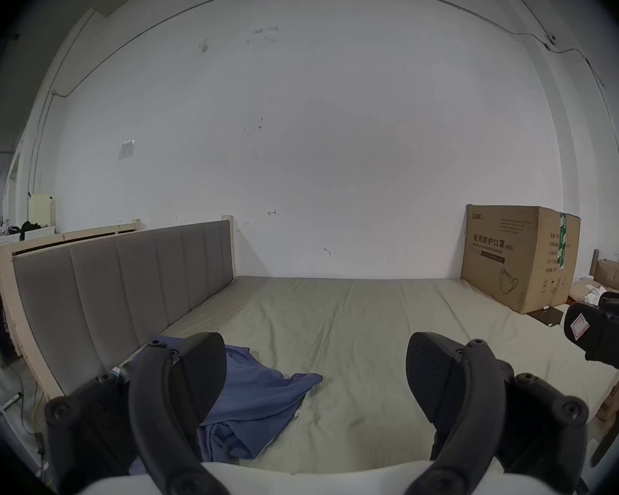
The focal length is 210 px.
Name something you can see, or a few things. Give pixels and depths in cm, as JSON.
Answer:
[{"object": "blue shirt", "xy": [255, 400], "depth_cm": 36.1}]

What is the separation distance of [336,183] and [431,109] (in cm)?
82.8

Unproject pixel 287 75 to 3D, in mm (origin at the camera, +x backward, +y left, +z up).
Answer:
(-1056, 151, 1125)

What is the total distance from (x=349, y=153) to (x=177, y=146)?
120.4 centimetres

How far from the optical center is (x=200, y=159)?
1.204 m

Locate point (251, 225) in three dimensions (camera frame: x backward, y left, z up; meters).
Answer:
(-1.247, 0.356, 0.133)

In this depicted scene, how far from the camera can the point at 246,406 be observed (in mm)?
339

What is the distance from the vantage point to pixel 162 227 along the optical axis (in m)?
1.311

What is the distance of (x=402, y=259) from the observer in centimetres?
119.3

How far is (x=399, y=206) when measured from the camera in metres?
1.144

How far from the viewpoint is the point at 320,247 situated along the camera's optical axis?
4.034 feet

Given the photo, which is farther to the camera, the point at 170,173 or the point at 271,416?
the point at 170,173

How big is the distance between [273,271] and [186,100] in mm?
1446

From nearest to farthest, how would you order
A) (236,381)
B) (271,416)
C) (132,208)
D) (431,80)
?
1. (271,416)
2. (236,381)
3. (431,80)
4. (132,208)

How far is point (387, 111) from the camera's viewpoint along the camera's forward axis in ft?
3.415

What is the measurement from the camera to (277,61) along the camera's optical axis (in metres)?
1.042

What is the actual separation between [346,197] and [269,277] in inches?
26.64

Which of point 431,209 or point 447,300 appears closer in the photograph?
point 447,300
